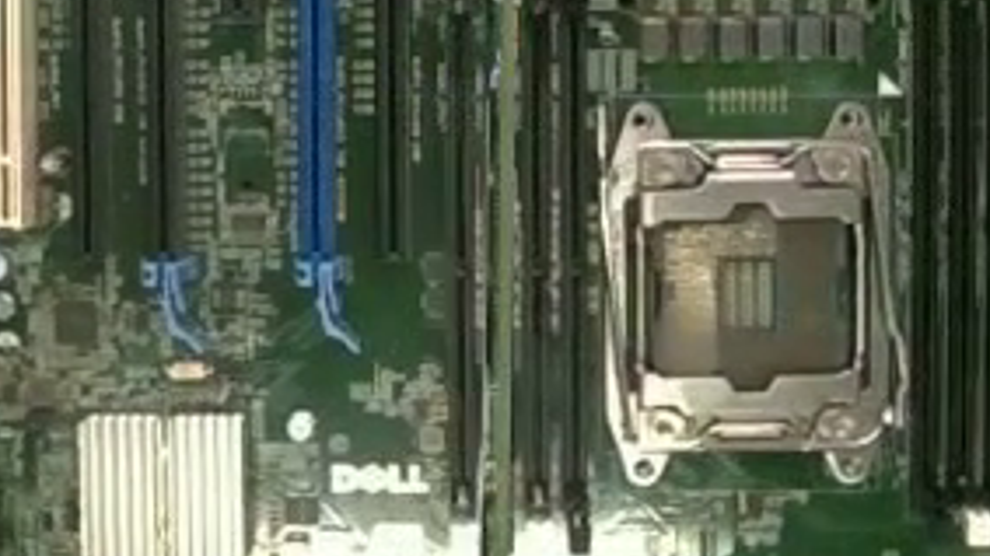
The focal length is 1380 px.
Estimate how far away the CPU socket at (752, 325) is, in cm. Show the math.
Real size ≈ 8.4 cm
Opposite edges: (749, 142), (755, 450)
Size in the image = √((755 − 749)² + (450 − 142)²) = 308 px
Depth = focal length × real size ÷ size in the image = 1380 × 8.4 ÷ 308 = 37.6 cm
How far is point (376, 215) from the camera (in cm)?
37.4
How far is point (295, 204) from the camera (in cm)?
37.9
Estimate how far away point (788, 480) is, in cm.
37.8
